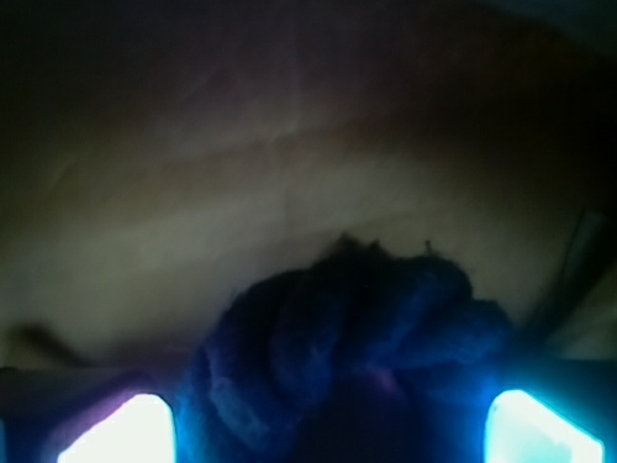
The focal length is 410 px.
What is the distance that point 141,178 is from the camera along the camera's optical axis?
0.085m

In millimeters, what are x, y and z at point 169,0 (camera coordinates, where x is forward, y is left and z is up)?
(75, 26, 43)

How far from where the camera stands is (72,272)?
8.5cm

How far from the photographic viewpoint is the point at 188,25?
0.252 feet

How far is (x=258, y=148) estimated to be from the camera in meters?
0.087

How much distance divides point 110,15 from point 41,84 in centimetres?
1.9

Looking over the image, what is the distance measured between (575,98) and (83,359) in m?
0.119

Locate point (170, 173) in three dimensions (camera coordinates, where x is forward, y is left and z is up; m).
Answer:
(0.086, 0.029, 0.012)

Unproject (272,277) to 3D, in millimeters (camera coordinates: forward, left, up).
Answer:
(91, 8, -10)

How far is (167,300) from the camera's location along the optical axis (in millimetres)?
88

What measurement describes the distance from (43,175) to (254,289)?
4.9 cm

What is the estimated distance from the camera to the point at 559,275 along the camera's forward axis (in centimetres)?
8.6

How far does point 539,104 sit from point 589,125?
0.040ft

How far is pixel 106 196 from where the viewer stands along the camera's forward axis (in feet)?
0.277

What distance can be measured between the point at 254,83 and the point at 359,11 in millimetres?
24

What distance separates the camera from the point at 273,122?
85mm

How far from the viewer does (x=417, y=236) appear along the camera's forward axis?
3.42 inches

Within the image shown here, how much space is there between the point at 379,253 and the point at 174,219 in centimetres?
4.5
